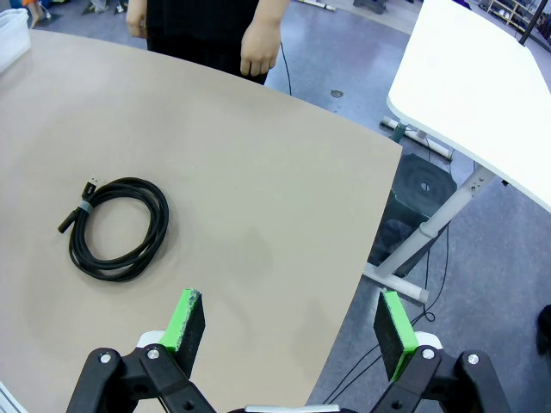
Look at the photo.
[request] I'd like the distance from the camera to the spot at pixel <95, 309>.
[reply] I'd estimate 29.8 cm.
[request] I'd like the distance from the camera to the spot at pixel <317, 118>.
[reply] I'd estimate 48.0 cm.
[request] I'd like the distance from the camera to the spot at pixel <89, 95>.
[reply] I'd estimate 46.6 cm.
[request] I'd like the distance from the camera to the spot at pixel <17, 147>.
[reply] I'd estimate 39.5 cm.
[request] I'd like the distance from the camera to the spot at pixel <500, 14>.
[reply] I'd estimate 339.0 cm.
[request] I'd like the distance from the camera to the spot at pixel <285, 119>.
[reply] I'd estimate 47.0 cm.
